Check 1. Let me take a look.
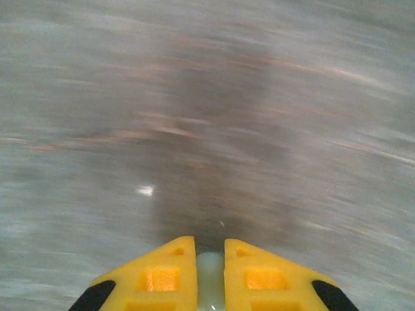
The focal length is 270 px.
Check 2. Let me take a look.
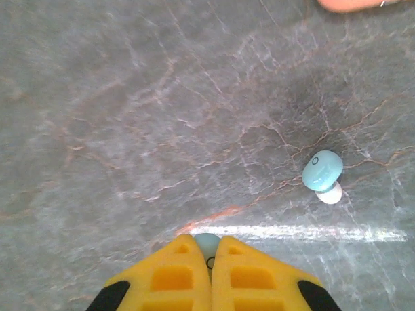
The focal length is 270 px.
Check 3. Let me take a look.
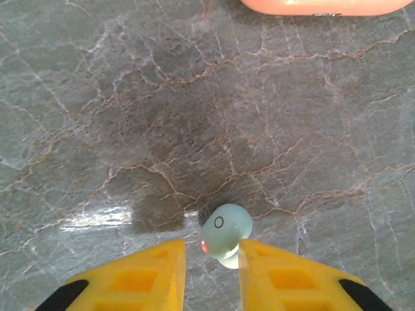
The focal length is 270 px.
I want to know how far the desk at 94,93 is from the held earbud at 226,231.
6.4 cm.

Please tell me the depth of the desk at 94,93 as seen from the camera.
8.6 cm.

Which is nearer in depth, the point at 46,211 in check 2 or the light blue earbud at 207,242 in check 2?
The light blue earbud at 207,242 in check 2.

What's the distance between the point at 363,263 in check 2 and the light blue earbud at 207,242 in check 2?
10.5 cm.

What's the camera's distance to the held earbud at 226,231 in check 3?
9.3 cm.

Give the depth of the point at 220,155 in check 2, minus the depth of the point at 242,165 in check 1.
7.0 cm.

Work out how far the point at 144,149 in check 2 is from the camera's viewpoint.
17.8 cm.

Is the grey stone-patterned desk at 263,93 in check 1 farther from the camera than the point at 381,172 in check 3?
No.

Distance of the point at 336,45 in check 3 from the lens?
8.9 cm.

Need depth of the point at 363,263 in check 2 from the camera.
14.1 cm.

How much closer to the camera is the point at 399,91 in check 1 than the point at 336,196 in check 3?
2.9 cm.

